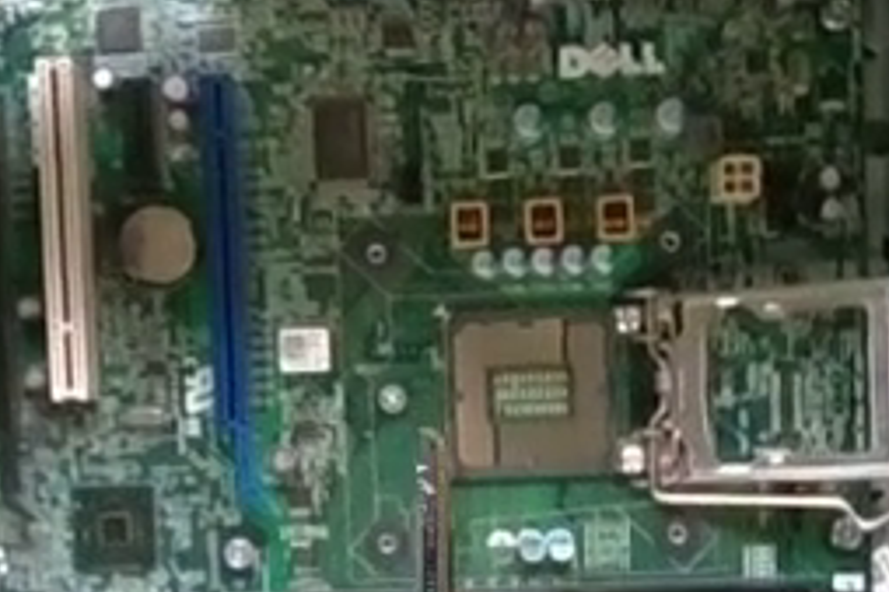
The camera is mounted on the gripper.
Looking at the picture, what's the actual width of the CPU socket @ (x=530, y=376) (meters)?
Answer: Approximately 0.039 meters.
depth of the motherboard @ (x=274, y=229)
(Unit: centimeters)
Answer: 36.1 centimeters, roughly.
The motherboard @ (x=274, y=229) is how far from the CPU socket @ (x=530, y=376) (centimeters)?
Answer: ~7.7 centimeters
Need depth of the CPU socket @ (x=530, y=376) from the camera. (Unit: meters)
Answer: About 0.358 meters from the camera.
